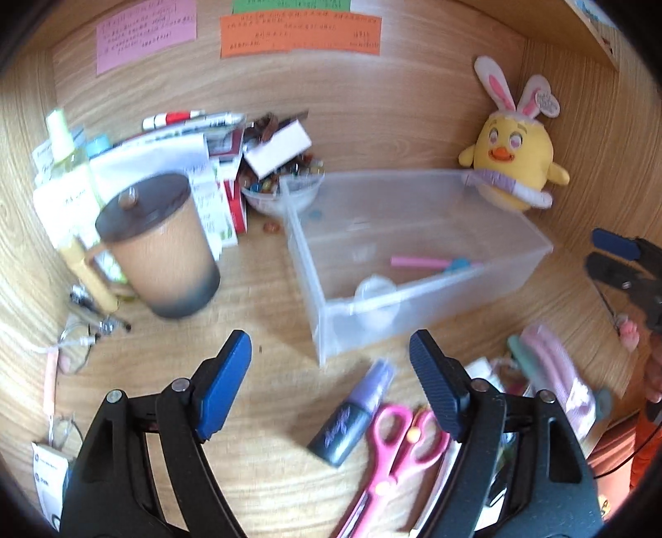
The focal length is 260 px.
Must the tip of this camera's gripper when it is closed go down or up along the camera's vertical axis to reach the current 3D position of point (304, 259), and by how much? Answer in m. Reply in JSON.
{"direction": "up", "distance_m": 0.040}

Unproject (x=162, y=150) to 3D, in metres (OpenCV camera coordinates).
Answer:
(-0.139, -0.096, 0.159)

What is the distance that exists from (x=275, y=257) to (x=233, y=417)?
172mm

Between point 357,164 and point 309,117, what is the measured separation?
0.362 ft

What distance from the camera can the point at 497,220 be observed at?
0.882 feet

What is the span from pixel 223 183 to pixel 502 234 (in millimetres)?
328

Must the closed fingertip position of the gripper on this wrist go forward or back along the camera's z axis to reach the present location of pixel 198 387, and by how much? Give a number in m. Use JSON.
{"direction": "back", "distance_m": 0.062}

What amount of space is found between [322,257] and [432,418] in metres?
0.19

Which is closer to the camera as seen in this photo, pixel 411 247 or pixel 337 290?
pixel 337 290

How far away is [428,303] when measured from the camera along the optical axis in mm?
179

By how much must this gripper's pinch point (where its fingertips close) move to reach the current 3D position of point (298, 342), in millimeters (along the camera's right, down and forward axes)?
(-28, 28, 76)

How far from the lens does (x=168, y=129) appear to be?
186 millimetres

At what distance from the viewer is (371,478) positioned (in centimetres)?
13.0

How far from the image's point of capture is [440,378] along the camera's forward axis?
7.5 cm

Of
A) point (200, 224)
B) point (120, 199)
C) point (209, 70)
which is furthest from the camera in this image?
point (209, 70)

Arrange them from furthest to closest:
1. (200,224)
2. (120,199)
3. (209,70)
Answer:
(209,70), (200,224), (120,199)

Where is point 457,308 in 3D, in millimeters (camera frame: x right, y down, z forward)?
(118, 38, 216)

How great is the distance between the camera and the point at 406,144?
375mm

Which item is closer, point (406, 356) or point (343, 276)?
point (406, 356)

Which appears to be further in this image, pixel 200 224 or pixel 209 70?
pixel 209 70

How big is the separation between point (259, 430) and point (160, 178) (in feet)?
0.71

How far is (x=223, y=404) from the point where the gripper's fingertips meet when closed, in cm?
6.9

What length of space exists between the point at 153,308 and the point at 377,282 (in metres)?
0.21

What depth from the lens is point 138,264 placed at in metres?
0.15

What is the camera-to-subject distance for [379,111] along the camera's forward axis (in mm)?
323

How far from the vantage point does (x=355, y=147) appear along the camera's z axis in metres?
0.36

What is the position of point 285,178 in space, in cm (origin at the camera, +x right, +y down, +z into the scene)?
(-4.6, -8.9, 24.0)
